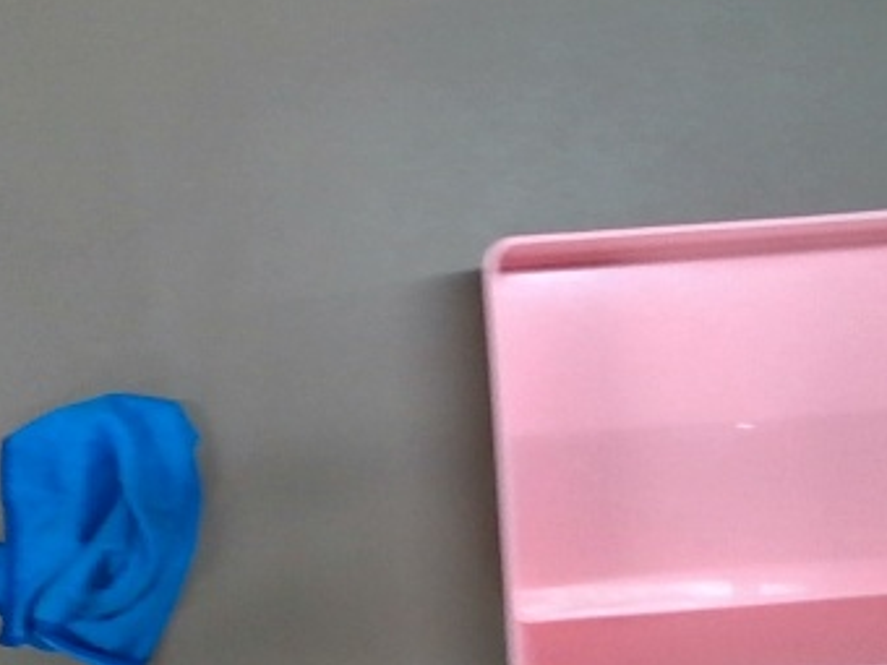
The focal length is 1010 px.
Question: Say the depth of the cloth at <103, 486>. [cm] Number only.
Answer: 57.6

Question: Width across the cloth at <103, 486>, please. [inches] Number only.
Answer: 4.5

